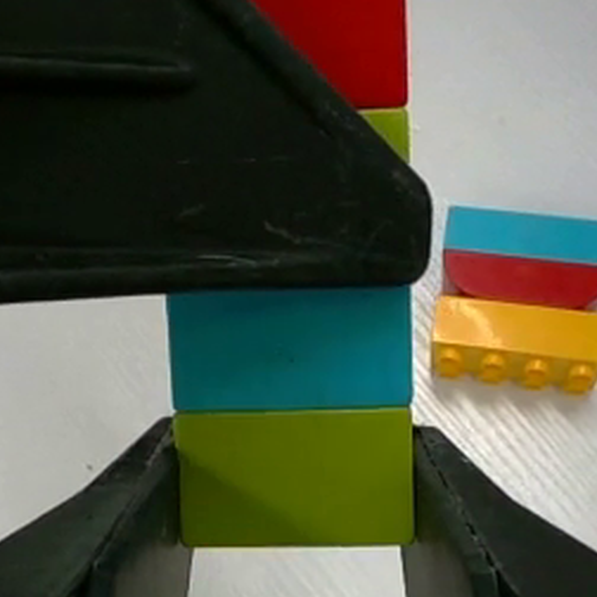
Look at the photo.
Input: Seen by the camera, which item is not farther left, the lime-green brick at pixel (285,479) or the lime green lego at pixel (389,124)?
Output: The lime green lego
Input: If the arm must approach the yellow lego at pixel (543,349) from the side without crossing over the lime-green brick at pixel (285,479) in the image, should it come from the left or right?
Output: Right
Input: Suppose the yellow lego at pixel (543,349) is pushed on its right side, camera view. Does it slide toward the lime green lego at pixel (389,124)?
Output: Yes
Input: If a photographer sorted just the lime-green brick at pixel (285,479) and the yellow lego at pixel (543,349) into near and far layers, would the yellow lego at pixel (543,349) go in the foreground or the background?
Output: The background
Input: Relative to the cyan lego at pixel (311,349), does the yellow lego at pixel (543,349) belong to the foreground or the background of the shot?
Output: The background
